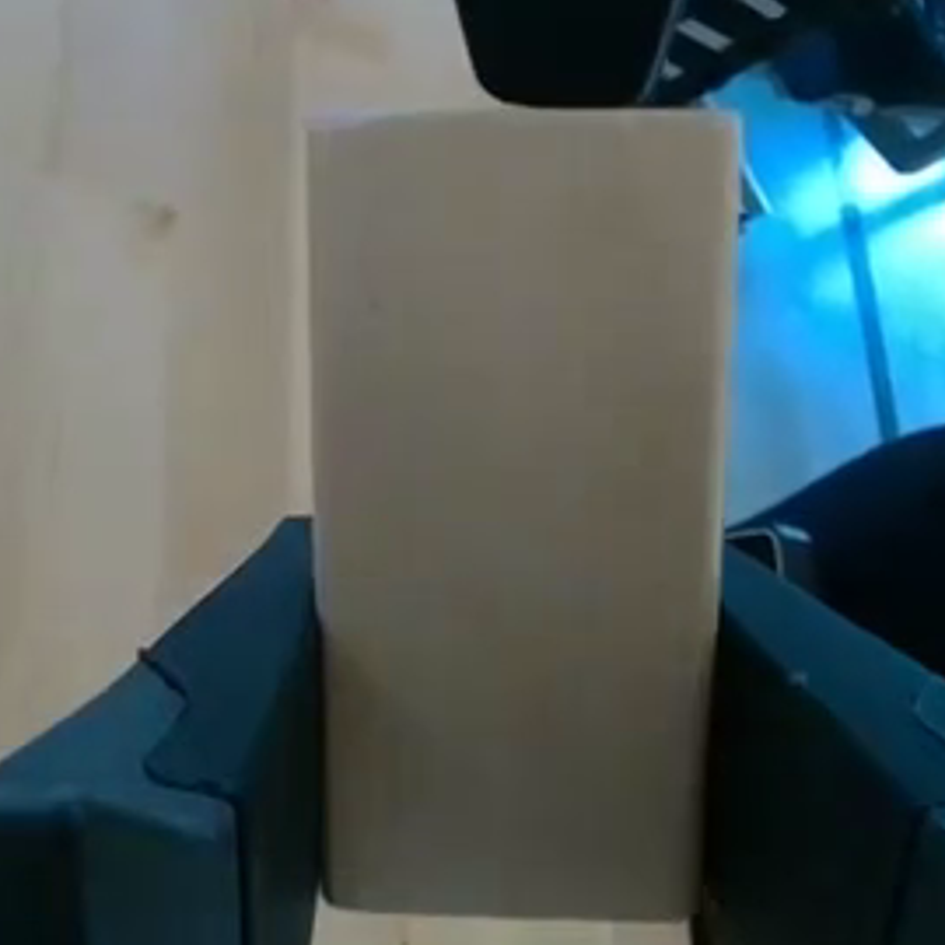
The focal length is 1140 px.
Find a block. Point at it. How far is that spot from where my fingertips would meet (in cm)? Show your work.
Where the fingertips would meet: at (502, 577), depth ~ 11.0 cm
Block: at (519, 404), depth ~ 8.6 cm
Ahead = object depth - fingertip depth = 8.6 - 11.0 = -2.4 cm
Right of the fingertips ~ -0.1 cm
Down from the fingertips ~ -1.7 cm
Straight-line distance = sqrt(ahead**2 + right**2 + down**2) = sqrt((-2.4)**2 + (-0.1)**2 + (-1.7)**2) = 2.9 cm
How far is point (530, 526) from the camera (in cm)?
8.7
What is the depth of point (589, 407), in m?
0.086
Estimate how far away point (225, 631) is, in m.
0.079
